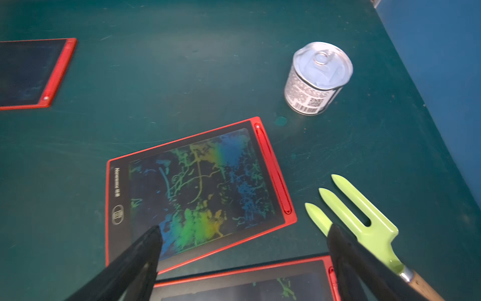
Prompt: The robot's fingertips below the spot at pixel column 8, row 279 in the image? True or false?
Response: False

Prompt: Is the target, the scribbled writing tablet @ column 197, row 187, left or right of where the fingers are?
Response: Left

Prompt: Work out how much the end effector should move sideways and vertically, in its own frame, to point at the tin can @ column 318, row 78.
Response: Right: 10.1 cm, then up: 5.7 cm

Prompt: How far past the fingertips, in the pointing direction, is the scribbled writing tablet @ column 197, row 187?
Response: 11.5 cm

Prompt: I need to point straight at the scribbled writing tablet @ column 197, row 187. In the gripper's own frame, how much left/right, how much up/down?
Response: Left: 6.0 cm, then down: 6.7 cm

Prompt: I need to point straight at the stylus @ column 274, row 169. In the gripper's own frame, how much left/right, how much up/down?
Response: Right: 4.6 cm, then down: 5.3 cm

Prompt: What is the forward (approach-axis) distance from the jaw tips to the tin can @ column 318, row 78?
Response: 17.3 cm

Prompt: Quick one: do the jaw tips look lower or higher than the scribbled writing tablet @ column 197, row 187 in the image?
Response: Lower

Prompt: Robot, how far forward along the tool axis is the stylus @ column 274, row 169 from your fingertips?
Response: 13.5 cm

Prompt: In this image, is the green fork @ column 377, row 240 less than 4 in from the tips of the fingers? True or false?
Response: False

